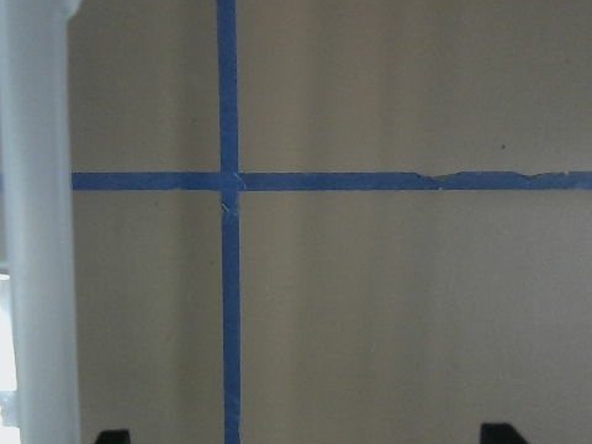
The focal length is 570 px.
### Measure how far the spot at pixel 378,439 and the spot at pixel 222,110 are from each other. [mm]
214 millimetres

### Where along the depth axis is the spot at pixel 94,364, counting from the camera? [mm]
326 millimetres

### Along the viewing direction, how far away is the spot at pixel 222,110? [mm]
305 millimetres

